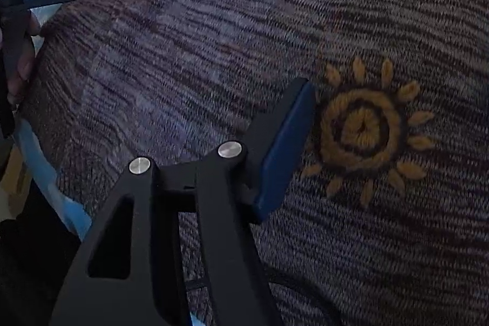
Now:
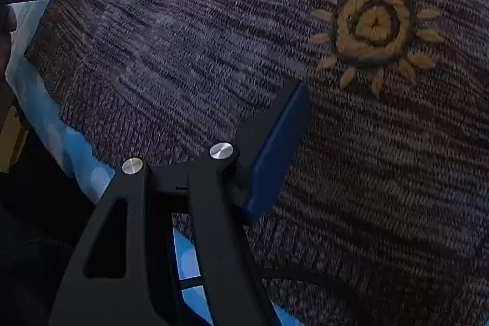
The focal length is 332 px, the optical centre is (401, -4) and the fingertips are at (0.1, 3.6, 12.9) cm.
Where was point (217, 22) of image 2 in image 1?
[195, 115]
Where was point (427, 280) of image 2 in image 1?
out of view
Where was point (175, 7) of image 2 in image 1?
[152, 91]
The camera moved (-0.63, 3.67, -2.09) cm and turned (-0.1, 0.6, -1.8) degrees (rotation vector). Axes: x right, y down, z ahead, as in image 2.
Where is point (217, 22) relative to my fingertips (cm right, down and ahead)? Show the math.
Same point in image 1: (195, 115)
Lens distortion: too large to triangulate
Depth ~ 14.0 cm
Right of the camera ~ -8.7 cm
Down from the camera ~ 1.2 cm
From the fingertips = (right, down, depth) - fingertips = (-8.7, 1.2, 14.0) - (0.1, 3.6, 12.9) = (-8.8, -2.4, 1.1) cm
Between the fingers? no
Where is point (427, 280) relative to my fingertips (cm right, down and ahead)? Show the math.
Same point in image 1: out of view, so can't triangulate
Depth ~ 8.0 cm
Right of the camera ~ 0.9 cm
Down from the camera ~ 9.5 cm
From the fingertips = (right, down, depth) - fingertips = (0.9, 9.5, 8.0) - (0.1, 3.6, 12.9) = (0.8, 5.9, -4.9) cm
Between the fingers? no
